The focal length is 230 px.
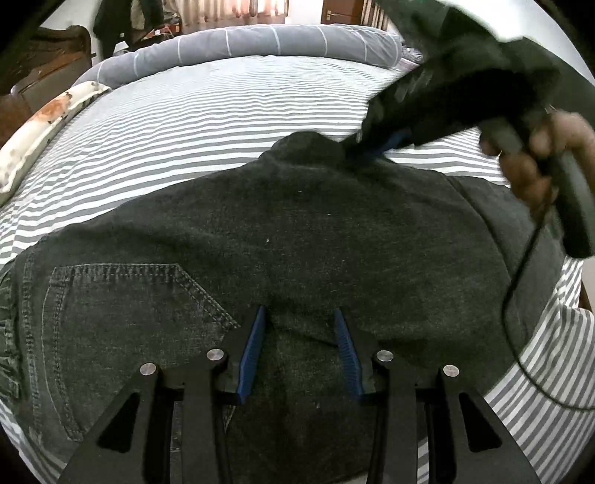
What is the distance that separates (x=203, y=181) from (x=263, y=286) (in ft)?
0.275

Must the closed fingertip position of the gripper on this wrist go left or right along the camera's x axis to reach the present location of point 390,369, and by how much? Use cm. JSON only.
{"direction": "right", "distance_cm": 3.2}

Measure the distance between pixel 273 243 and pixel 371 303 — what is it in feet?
0.213

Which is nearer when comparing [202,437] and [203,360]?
[202,437]

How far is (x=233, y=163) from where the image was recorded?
0.183 m

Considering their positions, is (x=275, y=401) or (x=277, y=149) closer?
(x=275, y=401)

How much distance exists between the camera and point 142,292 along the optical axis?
102 millimetres

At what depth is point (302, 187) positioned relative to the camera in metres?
0.155

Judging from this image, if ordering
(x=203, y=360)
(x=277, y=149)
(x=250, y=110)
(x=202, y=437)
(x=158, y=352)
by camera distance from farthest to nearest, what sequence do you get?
(x=250, y=110) > (x=277, y=149) > (x=158, y=352) > (x=203, y=360) > (x=202, y=437)

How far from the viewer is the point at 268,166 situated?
15.9 cm

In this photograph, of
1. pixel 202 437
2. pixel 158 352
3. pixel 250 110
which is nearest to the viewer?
pixel 202 437

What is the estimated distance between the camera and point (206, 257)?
4.61 inches

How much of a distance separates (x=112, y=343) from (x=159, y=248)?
62 millimetres

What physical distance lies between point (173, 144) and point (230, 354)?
22.5 centimetres

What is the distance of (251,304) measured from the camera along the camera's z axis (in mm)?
111

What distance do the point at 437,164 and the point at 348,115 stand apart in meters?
0.136

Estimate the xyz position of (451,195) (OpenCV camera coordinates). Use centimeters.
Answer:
(15.4, -5.6, 18.9)

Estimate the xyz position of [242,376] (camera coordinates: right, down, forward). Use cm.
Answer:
(-1.9, 4.2, 6.7)

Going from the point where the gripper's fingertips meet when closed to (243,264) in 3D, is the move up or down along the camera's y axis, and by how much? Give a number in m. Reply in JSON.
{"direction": "up", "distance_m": 0.027}

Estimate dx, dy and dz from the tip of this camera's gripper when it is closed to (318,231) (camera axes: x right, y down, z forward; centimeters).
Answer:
(1.2, -4.7, 1.0)

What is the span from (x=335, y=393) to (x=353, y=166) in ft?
0.545

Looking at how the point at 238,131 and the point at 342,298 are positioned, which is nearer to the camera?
the point at 342,298

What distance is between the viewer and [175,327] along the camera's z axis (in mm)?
99

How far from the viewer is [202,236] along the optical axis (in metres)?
0.122

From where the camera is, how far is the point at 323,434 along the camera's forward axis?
81 mm

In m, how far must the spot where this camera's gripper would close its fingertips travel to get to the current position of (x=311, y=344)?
0.028

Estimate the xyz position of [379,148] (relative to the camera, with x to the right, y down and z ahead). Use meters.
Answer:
(0.044, -0.056, 0.112)
